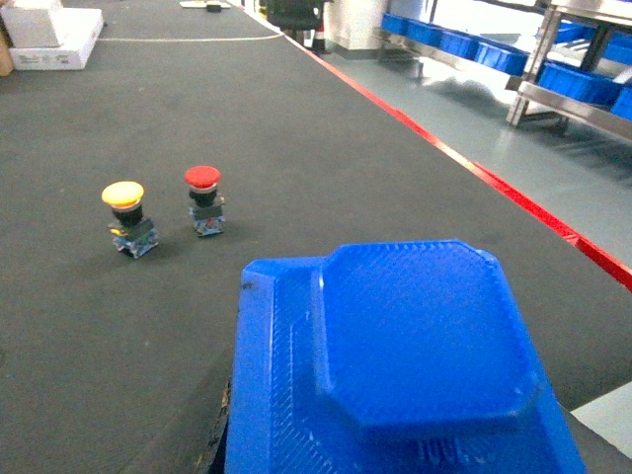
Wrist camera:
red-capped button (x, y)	(204,200)
